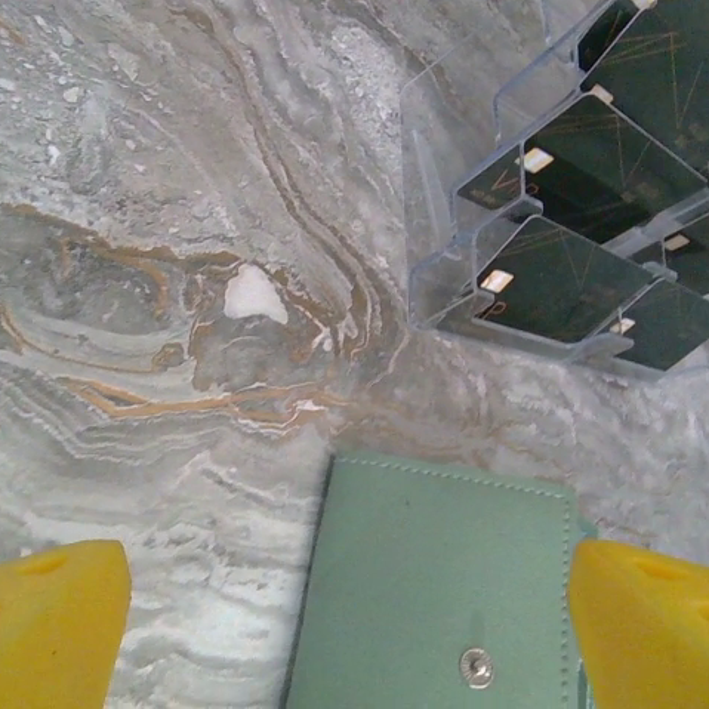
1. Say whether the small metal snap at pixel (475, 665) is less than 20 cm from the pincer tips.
Yes.
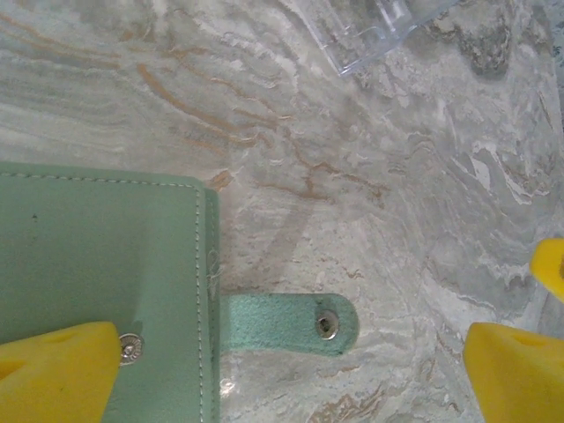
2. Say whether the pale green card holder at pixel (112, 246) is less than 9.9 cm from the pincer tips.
Yes.
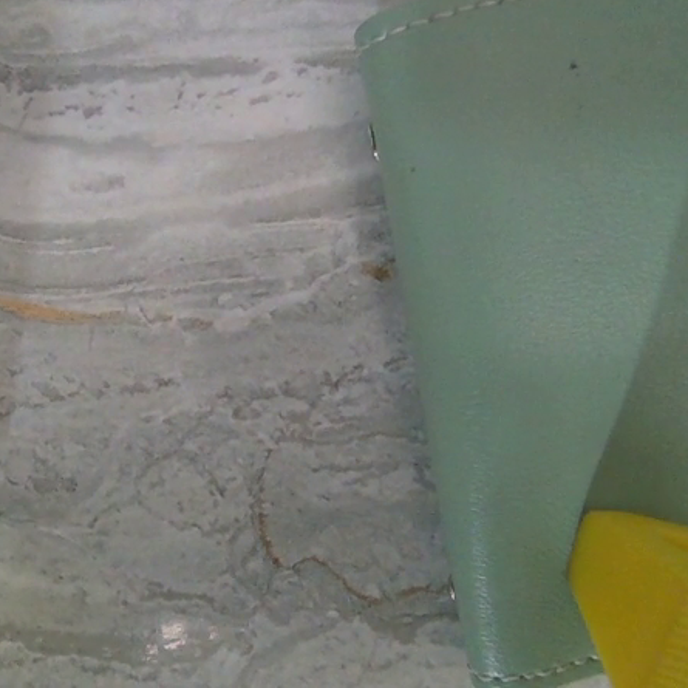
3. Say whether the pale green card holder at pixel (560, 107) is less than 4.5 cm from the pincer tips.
No.
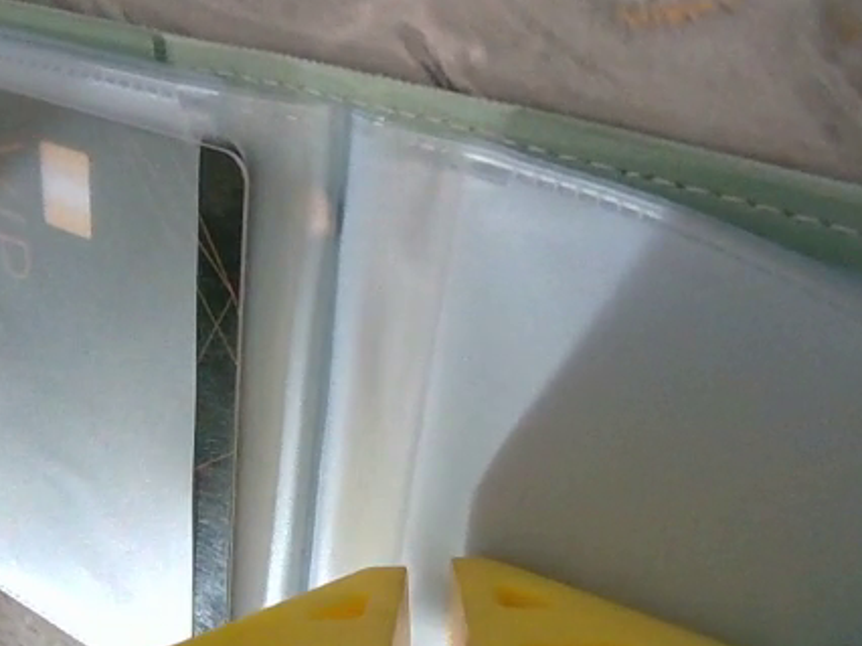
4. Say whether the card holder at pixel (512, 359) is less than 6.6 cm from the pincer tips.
Yes.
